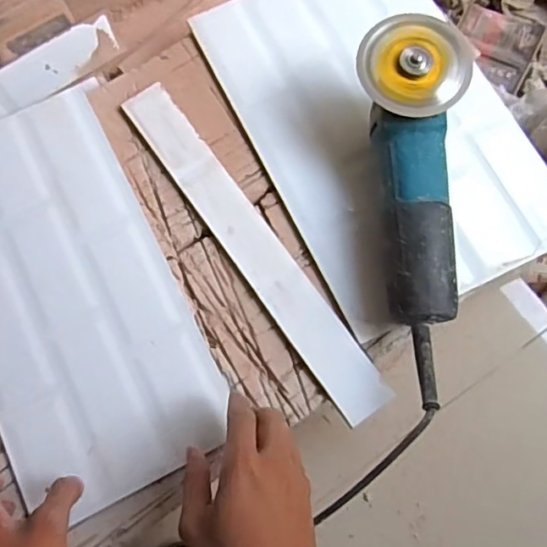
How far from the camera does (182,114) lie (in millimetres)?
588

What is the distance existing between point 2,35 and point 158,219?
0.832 ft

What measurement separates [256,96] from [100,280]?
0.810 feet

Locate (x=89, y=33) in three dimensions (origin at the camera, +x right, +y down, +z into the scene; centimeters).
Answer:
(-19.5, -25.4, 60.1)

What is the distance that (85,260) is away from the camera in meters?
0.550

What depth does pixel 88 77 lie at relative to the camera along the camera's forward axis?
24.31 inches

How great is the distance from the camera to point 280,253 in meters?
0.551

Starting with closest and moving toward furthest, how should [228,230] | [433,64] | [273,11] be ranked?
[433,64] → [228,230] → [273,11]

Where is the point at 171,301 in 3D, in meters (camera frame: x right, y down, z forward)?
(-0.096, 0.026, 0.540)

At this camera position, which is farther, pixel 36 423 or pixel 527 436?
pixel 527 436

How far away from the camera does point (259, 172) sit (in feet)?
1.899

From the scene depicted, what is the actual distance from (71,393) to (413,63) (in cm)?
42.0

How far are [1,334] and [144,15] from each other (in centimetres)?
43.1

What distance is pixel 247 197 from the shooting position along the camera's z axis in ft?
1.895

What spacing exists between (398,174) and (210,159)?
188 mm

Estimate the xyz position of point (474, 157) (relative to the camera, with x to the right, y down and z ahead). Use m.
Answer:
(0.204, -0.118, 0.585)

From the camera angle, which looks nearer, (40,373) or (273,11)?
(40,373)

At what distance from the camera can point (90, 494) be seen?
497 millimetres

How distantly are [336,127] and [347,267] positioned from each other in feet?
0.490

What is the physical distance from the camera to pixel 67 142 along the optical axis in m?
0.579

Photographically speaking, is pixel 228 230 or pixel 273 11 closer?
pixel 228 230

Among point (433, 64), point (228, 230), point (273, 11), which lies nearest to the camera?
point (433, 64)

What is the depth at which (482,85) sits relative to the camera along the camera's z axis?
586 millimetres
